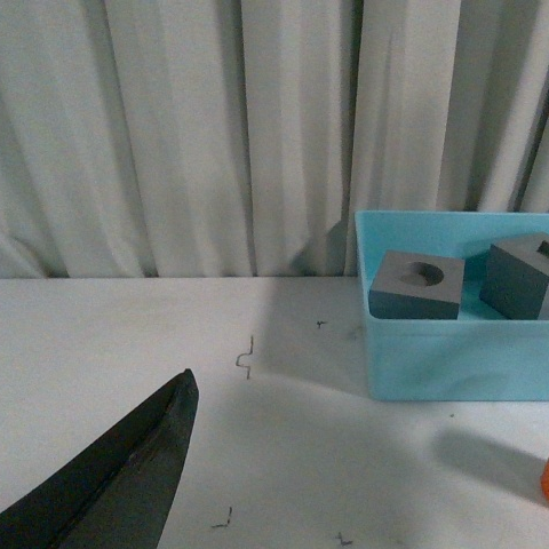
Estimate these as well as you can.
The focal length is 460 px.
Is the blue box seen at [480, 355] leftward or rightward of the gripper?
right
Which way should I jog the tool to line it up with the square-recess cube seen at [541, 277], left or right?
right
What depth does the camera see the blue box seen at [480, 355] at (cm)? Roughly is fine. Number only.
40
